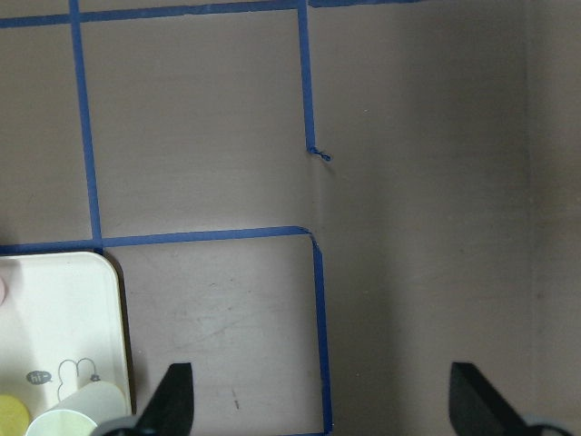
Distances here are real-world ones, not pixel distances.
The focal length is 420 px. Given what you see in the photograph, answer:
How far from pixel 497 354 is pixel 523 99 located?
284mm

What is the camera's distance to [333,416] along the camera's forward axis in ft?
1.566

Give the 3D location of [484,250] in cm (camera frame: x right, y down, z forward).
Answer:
(21.0, 3.6, 46.5)

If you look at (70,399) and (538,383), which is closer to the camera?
(70,399)

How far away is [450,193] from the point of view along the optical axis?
0.460 metres

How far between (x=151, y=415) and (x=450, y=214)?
1.352ft

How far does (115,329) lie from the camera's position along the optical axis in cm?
46.6

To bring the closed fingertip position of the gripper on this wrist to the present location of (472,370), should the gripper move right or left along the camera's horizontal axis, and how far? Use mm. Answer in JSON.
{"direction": "right", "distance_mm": 47}

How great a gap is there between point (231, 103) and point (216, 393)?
1.060 feet

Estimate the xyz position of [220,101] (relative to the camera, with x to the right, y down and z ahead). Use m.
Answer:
(-0.079, -0.124, 0.449)

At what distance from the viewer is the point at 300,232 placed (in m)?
0.461

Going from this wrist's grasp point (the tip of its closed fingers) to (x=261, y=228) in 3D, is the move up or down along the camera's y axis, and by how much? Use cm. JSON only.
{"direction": "up", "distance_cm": 4.6}

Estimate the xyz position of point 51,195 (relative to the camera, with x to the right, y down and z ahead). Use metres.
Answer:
(-0.264, -0.024, 0.455)

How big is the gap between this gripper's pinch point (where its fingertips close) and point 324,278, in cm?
30.5

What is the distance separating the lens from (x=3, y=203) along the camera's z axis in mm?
456

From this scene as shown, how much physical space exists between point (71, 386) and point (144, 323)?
0.366 ft

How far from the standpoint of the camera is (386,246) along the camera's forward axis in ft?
1.519

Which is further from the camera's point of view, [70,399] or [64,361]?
[64,361]

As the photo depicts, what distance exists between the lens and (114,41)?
17.46 inches

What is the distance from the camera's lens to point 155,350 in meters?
0.470

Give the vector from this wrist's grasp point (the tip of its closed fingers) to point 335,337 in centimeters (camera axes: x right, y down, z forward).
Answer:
(3.4, 7.6, 31.0)

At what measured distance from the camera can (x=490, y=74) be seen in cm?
45.1

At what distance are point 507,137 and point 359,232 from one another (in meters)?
0.191

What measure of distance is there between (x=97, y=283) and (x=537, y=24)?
1.814 ft
